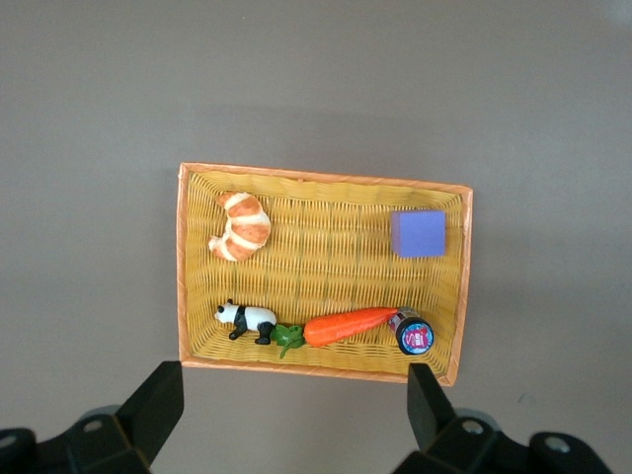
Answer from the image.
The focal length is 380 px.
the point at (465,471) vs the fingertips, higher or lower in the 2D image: Lower.
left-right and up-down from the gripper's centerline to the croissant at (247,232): Left by 8.8 cm; up by 4.2 cm.
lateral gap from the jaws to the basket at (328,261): Right by 2.3 cm.
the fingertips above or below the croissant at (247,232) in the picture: Below.
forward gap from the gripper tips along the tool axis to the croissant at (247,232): 36.4 cm.
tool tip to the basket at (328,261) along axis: 41.7 cm.
